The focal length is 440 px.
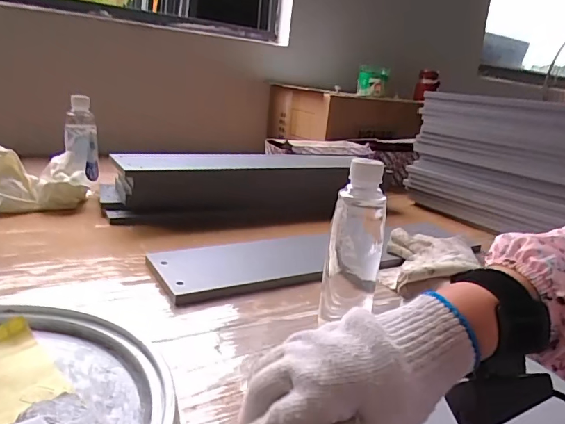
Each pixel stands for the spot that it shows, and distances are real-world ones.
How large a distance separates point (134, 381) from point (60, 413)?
0.056 meters

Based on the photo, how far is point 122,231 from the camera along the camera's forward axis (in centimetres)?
73.7

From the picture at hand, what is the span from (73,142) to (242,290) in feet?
1.880

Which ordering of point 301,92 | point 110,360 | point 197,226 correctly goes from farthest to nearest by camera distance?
1. point 301,92
2. point 197,226
3. point 110,360

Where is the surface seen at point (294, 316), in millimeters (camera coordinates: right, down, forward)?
(14, 122, 516)

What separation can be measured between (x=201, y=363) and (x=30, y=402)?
0.461 ft

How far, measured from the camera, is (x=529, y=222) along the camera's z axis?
36.45 inches

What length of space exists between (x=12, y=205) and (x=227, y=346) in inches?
21.20

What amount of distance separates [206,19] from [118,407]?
1.614 m

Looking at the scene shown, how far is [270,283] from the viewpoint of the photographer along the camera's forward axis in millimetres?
575

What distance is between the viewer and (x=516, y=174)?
96.0 centimetres

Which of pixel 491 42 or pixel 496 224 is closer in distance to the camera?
pixel 496 224

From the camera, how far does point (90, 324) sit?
402 mm

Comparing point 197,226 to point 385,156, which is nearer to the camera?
point 197,226

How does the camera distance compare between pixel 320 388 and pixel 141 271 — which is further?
pixel 141 271

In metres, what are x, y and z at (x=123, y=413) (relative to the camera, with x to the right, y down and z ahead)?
(-0.112, 0.142, 0.314)

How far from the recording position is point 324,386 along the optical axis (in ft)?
0.782

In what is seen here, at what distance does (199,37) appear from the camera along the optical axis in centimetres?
159.2

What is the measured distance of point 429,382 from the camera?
0.815 feet

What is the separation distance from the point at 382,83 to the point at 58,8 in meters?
1.098

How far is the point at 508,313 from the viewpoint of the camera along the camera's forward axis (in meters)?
0.269

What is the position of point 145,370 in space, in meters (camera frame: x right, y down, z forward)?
(-0.107, 0.124, 0.348)

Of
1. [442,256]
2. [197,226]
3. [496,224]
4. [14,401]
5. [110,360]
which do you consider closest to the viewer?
[14,401]
